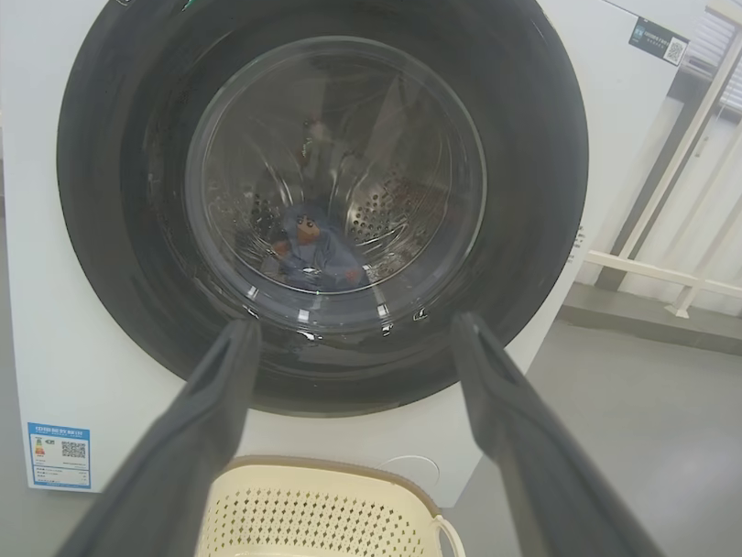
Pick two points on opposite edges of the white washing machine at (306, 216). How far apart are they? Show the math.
Physical span ≈ 59.8 cm
Edges: (7, 216), (603, 216)
Apparent span = 603 - 7 = 596 px
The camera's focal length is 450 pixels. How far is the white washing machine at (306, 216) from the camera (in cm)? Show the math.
Depth = focal length × physical span / apparent span = 450 × 59.8 / 596 = 45.2 cm
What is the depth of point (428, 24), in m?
0.363
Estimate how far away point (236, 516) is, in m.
0.560
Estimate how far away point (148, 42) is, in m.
0.329
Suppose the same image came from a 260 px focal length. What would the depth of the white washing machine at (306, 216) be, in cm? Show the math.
Depth = focal length × physical span / apparent span = 260 × 59.8 / 596 = 26.1 cm
